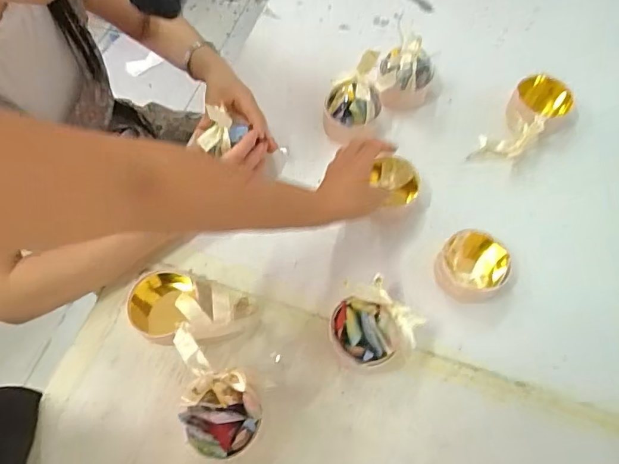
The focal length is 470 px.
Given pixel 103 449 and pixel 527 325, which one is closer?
pixel 103 449

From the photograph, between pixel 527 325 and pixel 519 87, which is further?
pixel 519 87

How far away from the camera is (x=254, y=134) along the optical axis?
63.1cm

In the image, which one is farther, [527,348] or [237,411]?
[527,348]

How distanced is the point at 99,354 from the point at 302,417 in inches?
10.07

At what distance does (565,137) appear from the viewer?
2.361 feet

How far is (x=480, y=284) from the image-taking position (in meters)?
0.585

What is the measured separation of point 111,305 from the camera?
587 millimetres

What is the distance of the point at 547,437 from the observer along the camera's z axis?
52.7 cm

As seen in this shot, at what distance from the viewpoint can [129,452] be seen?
52.5 centimetres

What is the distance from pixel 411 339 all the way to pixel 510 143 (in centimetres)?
35.0

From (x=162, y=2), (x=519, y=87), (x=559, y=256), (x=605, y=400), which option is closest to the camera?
(x=162, y=2)

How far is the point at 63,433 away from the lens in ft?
1.772

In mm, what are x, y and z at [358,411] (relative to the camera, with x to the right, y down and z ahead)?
(56, 206, 544)

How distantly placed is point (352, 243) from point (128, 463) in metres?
0.366

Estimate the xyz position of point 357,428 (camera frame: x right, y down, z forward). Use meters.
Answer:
(0.054, 0.222, 0.535)

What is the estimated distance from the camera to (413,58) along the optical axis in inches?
26.94

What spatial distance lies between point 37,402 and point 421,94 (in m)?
0.675

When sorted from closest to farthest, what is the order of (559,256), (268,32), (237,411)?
(237,411)
(559,256)
(268,32)

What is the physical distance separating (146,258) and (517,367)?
0.475 meters

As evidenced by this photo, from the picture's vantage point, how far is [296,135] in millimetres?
807

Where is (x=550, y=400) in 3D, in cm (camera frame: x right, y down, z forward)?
(27.8, 19.5, 54.7)

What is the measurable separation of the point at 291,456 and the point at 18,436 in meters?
0.286
